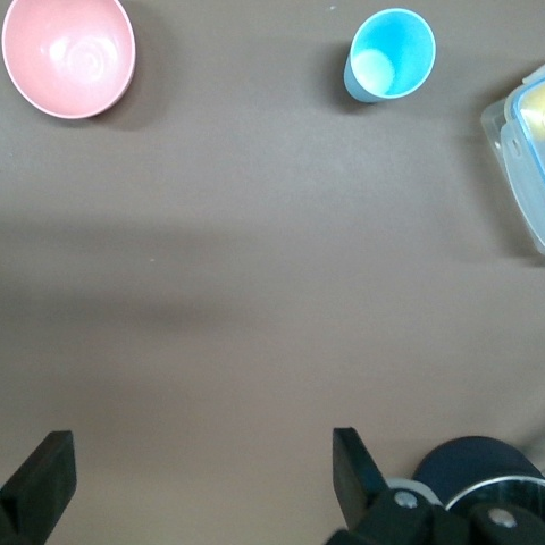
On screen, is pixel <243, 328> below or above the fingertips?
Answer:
above
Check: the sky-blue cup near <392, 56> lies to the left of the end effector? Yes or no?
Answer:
no
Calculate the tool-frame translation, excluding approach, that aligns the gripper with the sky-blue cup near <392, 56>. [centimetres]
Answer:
17.9 centimetres right; 25.2 centimetres up
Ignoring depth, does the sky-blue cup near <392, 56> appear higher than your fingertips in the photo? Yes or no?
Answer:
yes
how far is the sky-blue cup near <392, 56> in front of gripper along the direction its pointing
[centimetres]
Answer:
32.1 centimetres
